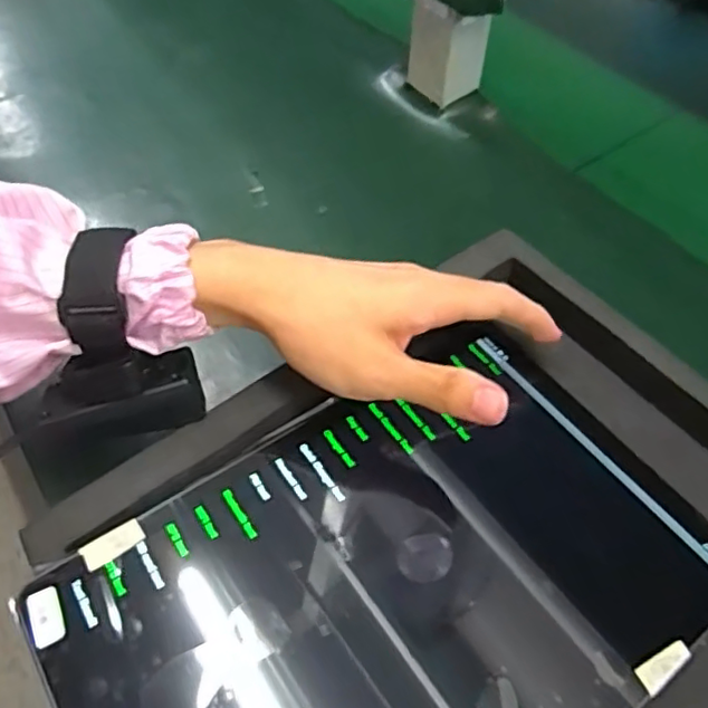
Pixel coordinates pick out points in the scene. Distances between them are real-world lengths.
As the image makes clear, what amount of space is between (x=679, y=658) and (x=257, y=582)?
3.121 ft

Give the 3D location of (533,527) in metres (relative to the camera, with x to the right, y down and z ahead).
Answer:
(0.193, 0.183, 0.739)

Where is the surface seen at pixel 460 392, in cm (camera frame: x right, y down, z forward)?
(4.3, 1.4, 26.9)

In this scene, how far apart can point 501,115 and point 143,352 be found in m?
0.337

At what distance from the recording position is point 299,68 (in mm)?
540

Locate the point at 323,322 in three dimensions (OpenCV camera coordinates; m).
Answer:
(-0.013, -0.014, 0.275)

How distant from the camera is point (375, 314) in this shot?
275mm

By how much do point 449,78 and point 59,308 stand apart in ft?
1.079

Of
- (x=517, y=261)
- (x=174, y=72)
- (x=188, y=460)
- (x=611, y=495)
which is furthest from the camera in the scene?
(x=611, y=495)

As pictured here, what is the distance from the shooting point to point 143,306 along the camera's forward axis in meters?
0.272

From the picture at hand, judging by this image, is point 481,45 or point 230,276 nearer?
point 230,276

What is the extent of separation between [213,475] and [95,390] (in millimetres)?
63

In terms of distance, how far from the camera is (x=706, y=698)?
0.267m

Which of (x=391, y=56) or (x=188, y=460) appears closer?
(x=188, y=460)

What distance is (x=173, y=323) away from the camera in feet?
0.907

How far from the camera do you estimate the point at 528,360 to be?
0.354 m

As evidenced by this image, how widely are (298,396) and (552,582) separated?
477 mm

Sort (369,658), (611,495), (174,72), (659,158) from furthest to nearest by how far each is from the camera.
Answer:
(369,658) > (611,495) > (174,72) > (659,158)

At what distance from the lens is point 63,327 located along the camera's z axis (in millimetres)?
278

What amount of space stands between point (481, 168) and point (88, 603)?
1.217 feet

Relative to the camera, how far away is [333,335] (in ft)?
0.902

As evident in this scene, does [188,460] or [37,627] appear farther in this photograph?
[188,460]

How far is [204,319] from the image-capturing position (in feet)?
0.932
